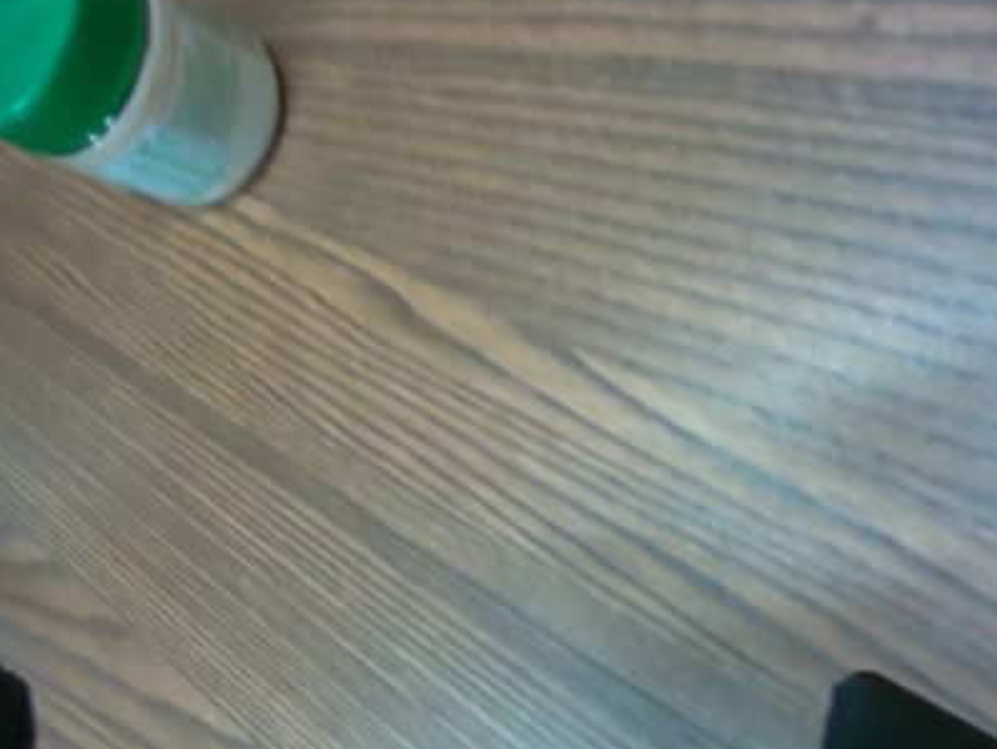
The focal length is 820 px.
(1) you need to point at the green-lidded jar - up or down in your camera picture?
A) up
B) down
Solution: A)
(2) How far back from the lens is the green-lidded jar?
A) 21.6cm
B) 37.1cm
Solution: A)
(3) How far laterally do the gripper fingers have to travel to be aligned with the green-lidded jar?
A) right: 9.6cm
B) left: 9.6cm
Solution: B)
